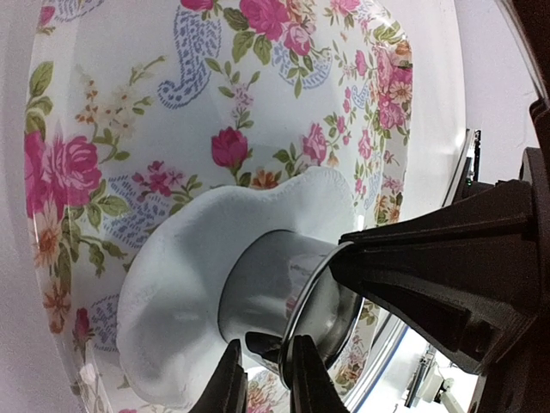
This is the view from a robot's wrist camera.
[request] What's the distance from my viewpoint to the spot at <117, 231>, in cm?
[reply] 7.7
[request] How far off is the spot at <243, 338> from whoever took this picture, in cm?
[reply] 9.5
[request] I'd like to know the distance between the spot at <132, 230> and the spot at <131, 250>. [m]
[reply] 0.007
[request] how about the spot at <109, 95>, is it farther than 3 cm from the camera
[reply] Yes
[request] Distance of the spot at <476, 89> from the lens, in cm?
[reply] 47.7
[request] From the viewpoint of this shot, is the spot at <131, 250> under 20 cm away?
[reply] Yes
